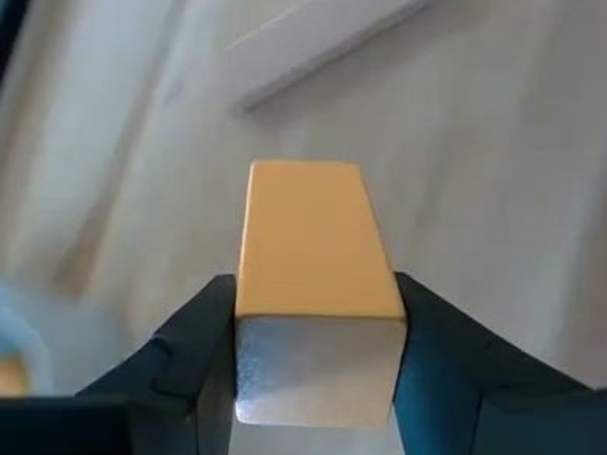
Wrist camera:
From where the picture was taken, the spot at (329,243) is about 10.5 centimeters away.
Relative to the camera, the spot at (486,418) sits at a depth of 6.5 centimeters.
The image puts the spot at (547,190) at a depth of 23.6 centimeters.
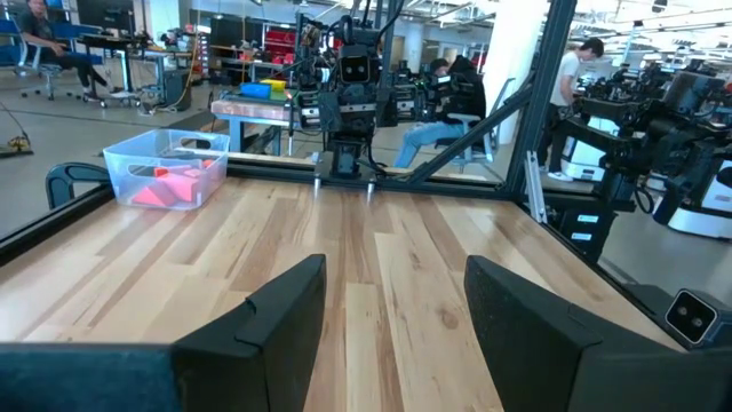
From where the picture was taken, the spot at (534,150) is about 74.5 centimeters away.
Relative to the camera, the spot at (228,166) sits at a depth of 74.0 centimeters.
The image puts the spot at (623,37) at a depth of 374.9 centimeters.
